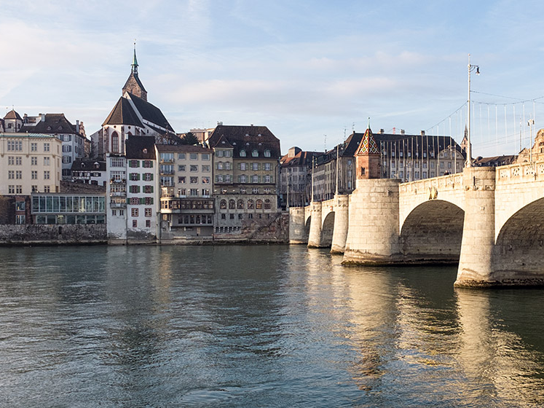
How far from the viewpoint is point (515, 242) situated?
37.2 metres

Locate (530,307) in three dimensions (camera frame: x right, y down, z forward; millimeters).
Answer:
(13282, 5295, 32336)

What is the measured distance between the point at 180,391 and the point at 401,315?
50.5 ft

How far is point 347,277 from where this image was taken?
48996 millimetres

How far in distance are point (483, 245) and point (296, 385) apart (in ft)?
69.0

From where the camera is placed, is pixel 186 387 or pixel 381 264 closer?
pixel 186 387

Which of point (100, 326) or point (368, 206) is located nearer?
point (100, 326)

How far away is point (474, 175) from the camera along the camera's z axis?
124 feet

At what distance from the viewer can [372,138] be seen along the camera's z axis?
206 ft

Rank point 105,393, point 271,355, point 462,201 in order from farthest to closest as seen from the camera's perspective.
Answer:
1. point 462,201
2. point 271,355
3. point 105,393

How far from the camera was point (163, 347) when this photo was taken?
82.2 ft

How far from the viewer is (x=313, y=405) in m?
18.3

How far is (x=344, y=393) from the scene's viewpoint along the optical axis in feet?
63.6

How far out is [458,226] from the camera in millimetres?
53959

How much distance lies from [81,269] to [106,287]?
15542mm

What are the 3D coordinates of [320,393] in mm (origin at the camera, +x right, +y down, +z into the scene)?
(1479, 5816, 19374)

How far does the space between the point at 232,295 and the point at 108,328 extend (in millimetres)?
11727

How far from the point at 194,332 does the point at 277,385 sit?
863 cm

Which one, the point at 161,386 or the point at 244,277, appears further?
the point at 244,277

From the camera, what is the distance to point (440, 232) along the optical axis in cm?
5543

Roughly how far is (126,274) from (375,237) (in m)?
21.8

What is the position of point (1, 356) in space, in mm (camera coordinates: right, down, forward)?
(-10226, 5760, 23771)

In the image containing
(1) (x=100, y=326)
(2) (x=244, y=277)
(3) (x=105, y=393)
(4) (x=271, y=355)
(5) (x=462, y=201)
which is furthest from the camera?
(2) (x=244, y=277)
